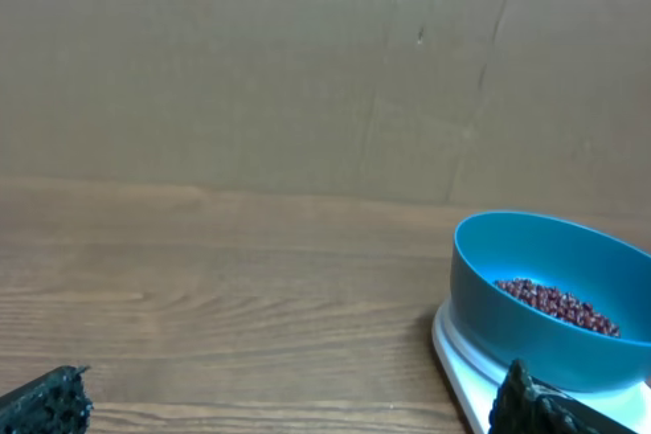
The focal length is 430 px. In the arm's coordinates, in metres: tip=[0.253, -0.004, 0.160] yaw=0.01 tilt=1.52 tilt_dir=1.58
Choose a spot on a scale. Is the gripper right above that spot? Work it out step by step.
Scale: pixel (633, 405)
Where the gripper would land: below the picture
Error right in the picture ≈ 0.258 m
Error up in the picture ≈ 0.143 m
Picture right, in the arm's axes = (cos(yaw), sin(yaw)) = (cos(0.01), sin(0.01)) = (1.000, 0.010)
Picture up, in the arm's axes = (-sin(yaw), cos(yaw)) = (-0.010, 1.000)
Move = error right * picture right + error up * picture up = 0.258 * (1.000, 0.010) + 0.143 * (-0.010, 1.000) = (0.257, 0.146) m
Target = tip + move = (0.253, -0.004) + (0.257, 0.146) = (0.510, 0.142) m
Distance to move = sqrt(0.257^2 + 0.146^2) = 0.296 m
Lined up (within 0.02 m)? 0.296 >= 0.02, so no
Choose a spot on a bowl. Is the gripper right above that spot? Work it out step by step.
Bowl: pixel (541, 249)
Where the gripper would land: below the picture
Error right in the picture ≈ 0.232 m
Error up in the picture ≈ 0.269 m
Picture right, in the arm's axes = (cos(yaw), sin(yaw)) = (cos(0.01), sin(0.01)) = (1.000, 0.010)
Picture up, in the arm's axes = (-sin(yaw), cos(yaw)) = (-0.010, 1.000)
Move = error right * picture right + error up * picture up = 0.232 * (1.000, 0.010) + 0.269 * (-0.010, 1.000) = (0.229, 0.271) m
Target = tip + move = (0.253, -0.004) + (0.229, 0.271) = (0.482, 0.267) m
Distance to move = sqrt(0.229^2 + 0.271^2) = 0.355 m
Lined up (within 0.02 m)? 0.355 >= 0.02, so no
